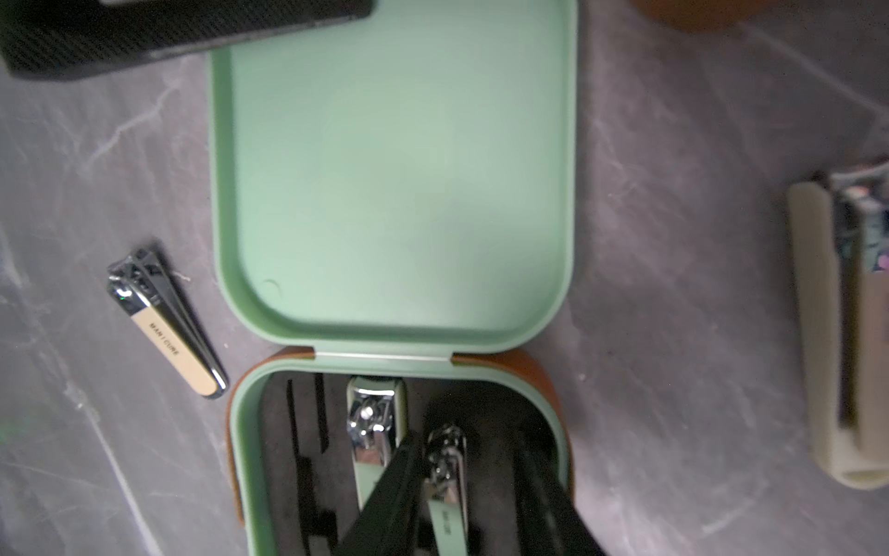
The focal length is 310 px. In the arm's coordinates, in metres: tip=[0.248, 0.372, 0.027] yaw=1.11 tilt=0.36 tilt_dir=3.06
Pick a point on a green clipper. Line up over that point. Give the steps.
Green clipper: pixel (447, 510)
Where the gripper would land: (453, 440)
Gap right in the picture ≈ -0.002 m
Gap up in the picture ≈ -0.025 m
Picture right, in the arm's axes = (cos(yaw), sin(yaw)) = (cos(1.11), sin(1.11)) = (0.445, 0.896)
Picture up, in the arm's axes = (-sin(yaw), cos(yaw)) = (-0.896, 0.445)
Move = gap right * picture right + gap up * picture up = -0.002 * (0.445, 0.896) + (-0.025) * (-0.896, 0.445) = (0.022, -0.013) m
New position = tip + move = (0.248, 0.372) + (0.022, -0.013) = (0.270, 0.359) m
Length of the move = sqrt(0.022^2 + (-0.013)^2) = 0.026 m
Lined up already (within 0.02 m)? 0.026 >= 0.02, so no
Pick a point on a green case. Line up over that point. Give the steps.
Green case: pixel (394, 167)
Where the gripper would land: (453, 440)
Gap right in the picture ≈ -0.019 m
Gap up in the picture ≈ 0.080 m
Picture right, in the arm's axes = (cos(yaw), sin(yaw)) = (cos(1.11), sin(1.11)) = (0.445, 0.896)
Picture up, in the arm's axes = (-sin(yaw), cos(yaw)) = (-0.896, 0.445)
Move = gap right * picture right + gap up * picture up = -0.019 * (0.445, 0.896) + 0.080 * (-0.896, 0.445) = (-0.080, 0.019) m
New position = tip + move = (0.248, 0.372) + (-0.080, 0.019) = (0.168, 0.391) m
Length of the move = sqrt((-0.080)^2 + 0.019^2) = 0.082 m
Lined up already (within 0.02 m)? 0.082 >= 0.02, so no
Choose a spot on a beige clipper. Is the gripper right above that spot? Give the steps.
Beige clipper: pixel (163, 339)
Where the gripper would land: (453, 440)
Gap right in the picture ≈ -0.108 m
Gap up in the picture ≈ 0.024 m
Picture right, in the arm's axes = (cos(yaw), sin(yaw)) = (cos(1.11), sin(1.11)) = (0.445, 0.896)
Picture up, in the arm's axes = (-sin(yaw), cos(yaw)) = (-0.896, 0.445)
Move = gap right * picture right + gap up * picture up = -0.108 * (0.445, 0.896) + 0.024 * (-0.896, 0.445) = (-0.070, -0.086) m
New position = tip + move = (0.248, 0.372) + (-0.070, -0.086) = (0.178, 0.286) m
Length of the move = sqrt((-0.070)^2 + (-0.086)^2) = 0.111 m
Lined up (within 0.02 m)? 0.111 >= 0.02, so no
